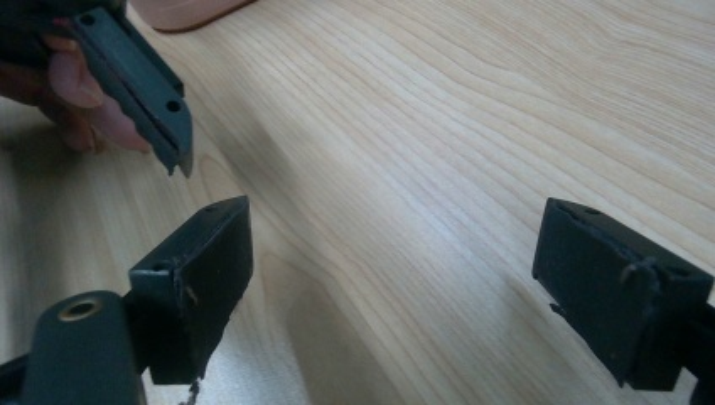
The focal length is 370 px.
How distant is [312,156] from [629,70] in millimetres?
137

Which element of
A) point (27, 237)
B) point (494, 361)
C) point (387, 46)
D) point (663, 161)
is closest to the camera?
point (494, 361)

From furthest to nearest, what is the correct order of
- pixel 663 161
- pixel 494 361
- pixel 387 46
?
1. pixel 387 46
2. pixel 663 161
3. pixel 494 361

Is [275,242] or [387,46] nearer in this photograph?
[275,242]

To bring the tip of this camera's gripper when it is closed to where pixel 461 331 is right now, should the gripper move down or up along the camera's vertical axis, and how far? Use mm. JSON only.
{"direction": "down", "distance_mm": 31}

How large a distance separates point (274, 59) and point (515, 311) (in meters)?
0.161

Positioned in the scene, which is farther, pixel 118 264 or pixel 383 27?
pixel 383 27

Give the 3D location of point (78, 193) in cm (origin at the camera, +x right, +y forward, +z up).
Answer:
(-11.9, 15.5, 0.4)

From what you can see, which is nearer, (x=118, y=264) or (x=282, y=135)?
(x=118, y=264)

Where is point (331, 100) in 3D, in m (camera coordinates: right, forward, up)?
(-0.012, 0.166, 0.046)

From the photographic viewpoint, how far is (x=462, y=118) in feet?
0.490

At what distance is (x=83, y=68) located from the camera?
0.115 metres

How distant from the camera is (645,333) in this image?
0.201 feet

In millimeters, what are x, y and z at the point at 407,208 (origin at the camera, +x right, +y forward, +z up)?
(18, 130, -2)

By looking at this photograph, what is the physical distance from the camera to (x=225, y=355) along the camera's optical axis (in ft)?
0.362

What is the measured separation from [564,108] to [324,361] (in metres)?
0.130

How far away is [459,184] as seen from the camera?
0.132 m

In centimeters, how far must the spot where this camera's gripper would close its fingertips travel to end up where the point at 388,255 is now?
1.4

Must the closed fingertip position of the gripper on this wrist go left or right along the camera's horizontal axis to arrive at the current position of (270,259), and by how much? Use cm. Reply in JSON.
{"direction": "left", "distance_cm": 3.8}

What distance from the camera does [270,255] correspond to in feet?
0.416

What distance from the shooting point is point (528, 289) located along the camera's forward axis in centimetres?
10.8

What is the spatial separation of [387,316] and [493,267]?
3.6 centimetres

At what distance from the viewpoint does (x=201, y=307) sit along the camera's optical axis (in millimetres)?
61

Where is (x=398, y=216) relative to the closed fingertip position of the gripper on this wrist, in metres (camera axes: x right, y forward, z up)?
(0.006, 0.016, 0.001)

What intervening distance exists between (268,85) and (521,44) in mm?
121

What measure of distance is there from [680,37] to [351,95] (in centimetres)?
14.4

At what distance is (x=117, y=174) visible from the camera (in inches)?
6.26
